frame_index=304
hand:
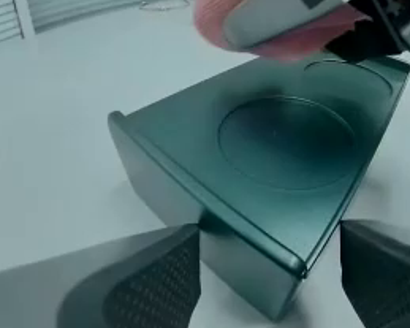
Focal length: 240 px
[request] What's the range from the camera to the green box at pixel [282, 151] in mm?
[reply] 122 millimeters.
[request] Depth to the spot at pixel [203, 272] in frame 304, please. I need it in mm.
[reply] 148 millimeters.
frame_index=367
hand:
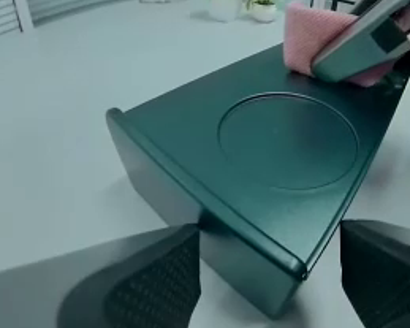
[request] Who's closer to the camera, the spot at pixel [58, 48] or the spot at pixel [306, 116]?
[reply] The spot at pixel [306, 116].
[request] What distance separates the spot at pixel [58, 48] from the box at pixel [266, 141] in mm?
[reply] 487 millimeters.
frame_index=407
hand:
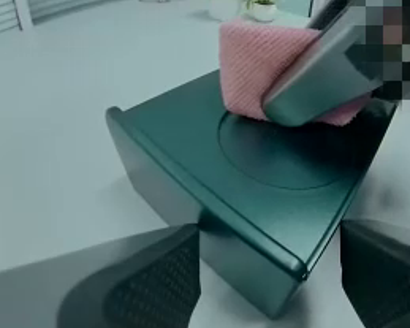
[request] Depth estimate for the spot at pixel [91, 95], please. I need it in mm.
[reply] 289 millimeters.
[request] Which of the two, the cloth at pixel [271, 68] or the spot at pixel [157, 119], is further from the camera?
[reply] The spot at pixel [157, 119].
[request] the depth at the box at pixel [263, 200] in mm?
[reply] 101 millimeters.
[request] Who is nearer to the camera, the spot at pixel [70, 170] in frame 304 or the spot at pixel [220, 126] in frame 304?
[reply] The spot at pixel [220, 126] in frame 304.
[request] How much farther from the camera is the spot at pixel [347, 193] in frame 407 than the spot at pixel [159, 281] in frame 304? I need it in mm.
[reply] 24 millimeters.
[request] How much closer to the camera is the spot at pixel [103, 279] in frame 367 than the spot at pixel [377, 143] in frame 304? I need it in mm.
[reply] 57 millimeters.
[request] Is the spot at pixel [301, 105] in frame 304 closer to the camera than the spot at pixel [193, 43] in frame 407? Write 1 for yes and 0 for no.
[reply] 1
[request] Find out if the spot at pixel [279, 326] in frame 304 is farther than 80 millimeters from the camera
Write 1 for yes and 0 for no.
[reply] 1
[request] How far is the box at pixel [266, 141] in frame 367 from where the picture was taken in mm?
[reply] 126 millimeters.
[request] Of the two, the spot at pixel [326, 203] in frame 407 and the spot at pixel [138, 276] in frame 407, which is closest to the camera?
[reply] The spot at pixel [138, 276] in frame 407.
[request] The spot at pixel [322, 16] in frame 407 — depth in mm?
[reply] 118 millimeters.
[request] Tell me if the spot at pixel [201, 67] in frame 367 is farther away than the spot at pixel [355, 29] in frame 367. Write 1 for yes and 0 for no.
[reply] 1
